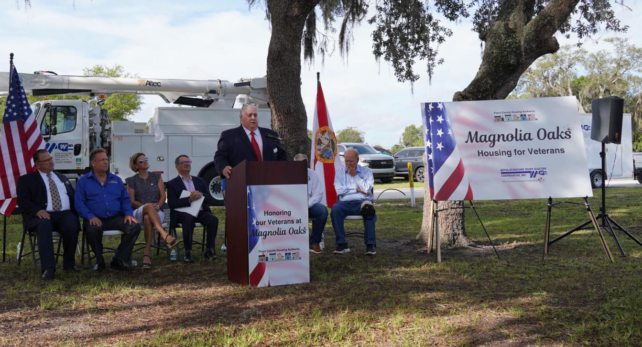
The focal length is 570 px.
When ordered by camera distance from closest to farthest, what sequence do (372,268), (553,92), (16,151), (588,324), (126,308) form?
(588,324) < (126,308) < (372,268) < (16,151) < (553,92)

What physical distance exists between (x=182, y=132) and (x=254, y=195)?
333 inches

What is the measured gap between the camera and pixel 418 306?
14.4 feet

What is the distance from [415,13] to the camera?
32.9ft

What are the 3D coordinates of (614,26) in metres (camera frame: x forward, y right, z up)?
(9.93, 5.09, 2.55)

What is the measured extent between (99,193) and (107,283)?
1.30 m

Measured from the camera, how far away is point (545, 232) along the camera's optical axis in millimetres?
6476

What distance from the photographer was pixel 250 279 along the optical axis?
5.13m

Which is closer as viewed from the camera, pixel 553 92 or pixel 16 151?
pixel 16 151

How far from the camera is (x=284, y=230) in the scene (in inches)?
206

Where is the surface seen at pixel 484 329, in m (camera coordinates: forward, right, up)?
(3.79, 1.08, -1.03)

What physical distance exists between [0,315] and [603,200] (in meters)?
6.36

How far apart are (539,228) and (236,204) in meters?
5.60

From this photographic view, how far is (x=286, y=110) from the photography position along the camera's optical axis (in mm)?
8672

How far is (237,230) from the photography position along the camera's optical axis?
212 inches

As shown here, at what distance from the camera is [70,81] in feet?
42.4

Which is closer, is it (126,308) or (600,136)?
(126,308)

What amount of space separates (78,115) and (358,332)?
1102 centimetres

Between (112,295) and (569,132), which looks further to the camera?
(569,132)

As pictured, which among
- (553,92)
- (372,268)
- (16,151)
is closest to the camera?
(372,268)

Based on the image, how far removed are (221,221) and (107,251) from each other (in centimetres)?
336

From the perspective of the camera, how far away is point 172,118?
13.1 metres

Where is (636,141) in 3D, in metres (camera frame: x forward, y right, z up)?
(48.68, 26.77, 2.74)
